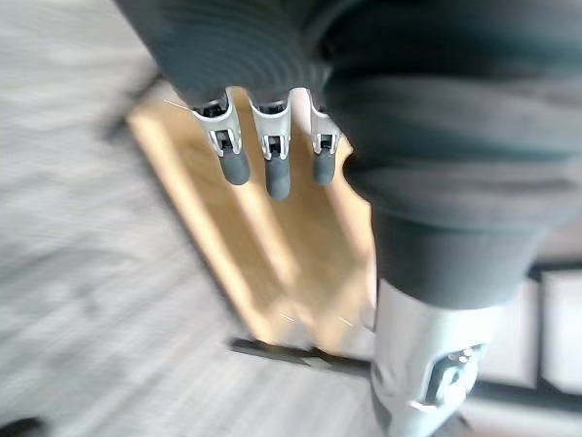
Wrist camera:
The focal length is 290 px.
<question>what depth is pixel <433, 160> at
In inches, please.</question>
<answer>2.0 in</answer>
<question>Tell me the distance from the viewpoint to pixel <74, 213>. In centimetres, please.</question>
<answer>53.2 cm</answer>
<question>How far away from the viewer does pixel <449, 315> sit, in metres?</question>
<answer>0.064 m</answer>
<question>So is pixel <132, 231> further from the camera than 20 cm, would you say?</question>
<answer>yes</answer>
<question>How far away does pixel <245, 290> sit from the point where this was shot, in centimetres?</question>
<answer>63.1 cm</answer>
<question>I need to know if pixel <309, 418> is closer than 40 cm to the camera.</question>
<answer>no</answer>
